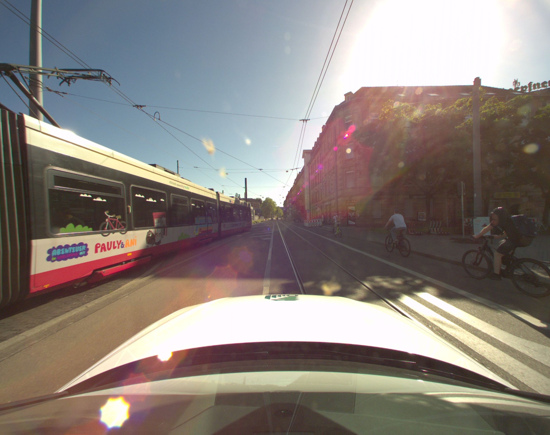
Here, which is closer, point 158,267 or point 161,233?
point 158,267

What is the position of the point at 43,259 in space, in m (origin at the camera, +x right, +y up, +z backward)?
(-4.13, -0.75, -3.61)

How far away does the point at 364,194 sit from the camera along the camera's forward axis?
24.8 metres

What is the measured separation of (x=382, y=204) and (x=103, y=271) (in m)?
26.5

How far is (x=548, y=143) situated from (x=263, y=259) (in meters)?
24.5

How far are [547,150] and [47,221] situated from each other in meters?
29.4

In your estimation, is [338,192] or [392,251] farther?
[338,192]

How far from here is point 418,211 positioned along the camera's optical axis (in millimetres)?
25169

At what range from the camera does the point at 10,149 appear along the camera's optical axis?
318 centimetres

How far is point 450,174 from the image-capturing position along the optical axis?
56.6 ft

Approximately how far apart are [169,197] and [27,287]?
15.3 ft

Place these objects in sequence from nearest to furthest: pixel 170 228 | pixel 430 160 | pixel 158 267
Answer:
pixel 158 267 < pixel 170 228 < pixel 430 160

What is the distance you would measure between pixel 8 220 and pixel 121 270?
8.58 ft

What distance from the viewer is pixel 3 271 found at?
306 centimetres

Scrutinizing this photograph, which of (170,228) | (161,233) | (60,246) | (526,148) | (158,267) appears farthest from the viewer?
(526,148)

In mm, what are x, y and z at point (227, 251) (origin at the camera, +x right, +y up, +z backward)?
(-2357, -1584, -9486)

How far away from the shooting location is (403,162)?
17.3 meters

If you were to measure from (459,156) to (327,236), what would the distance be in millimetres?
12655

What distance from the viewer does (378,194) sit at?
81.4 feet

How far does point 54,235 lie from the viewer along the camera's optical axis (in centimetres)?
369

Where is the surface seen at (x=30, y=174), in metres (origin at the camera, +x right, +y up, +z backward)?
(-4.15, 0.69, -3.44)

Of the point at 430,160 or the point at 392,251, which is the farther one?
the point at 430,160

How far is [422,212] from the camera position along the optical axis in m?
24.7
